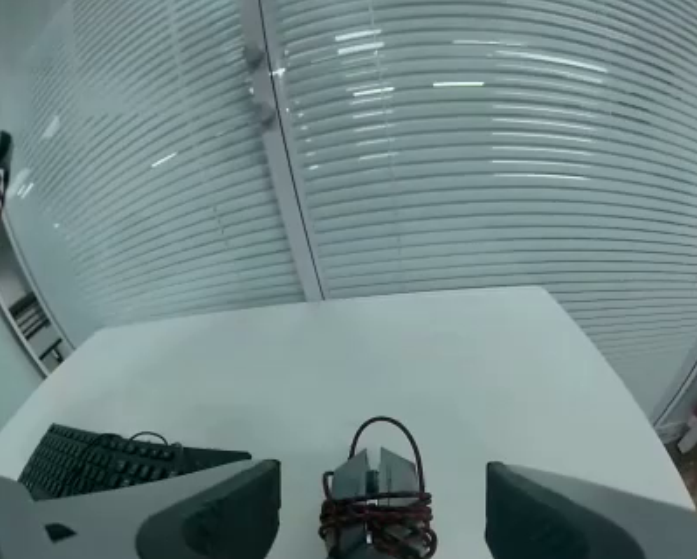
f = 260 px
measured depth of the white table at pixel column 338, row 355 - 35 cm
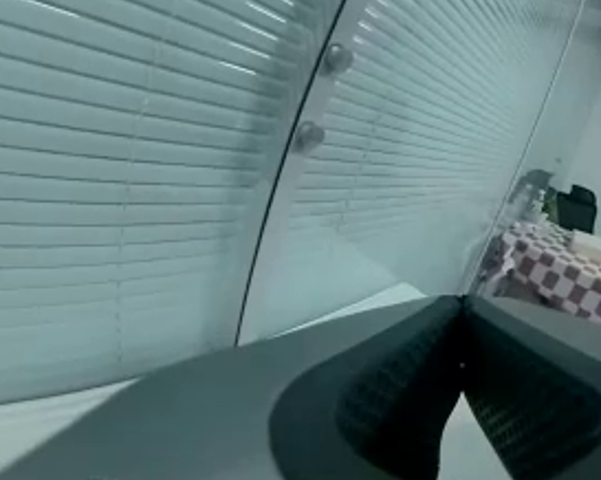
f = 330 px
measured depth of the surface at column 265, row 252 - 51 cm
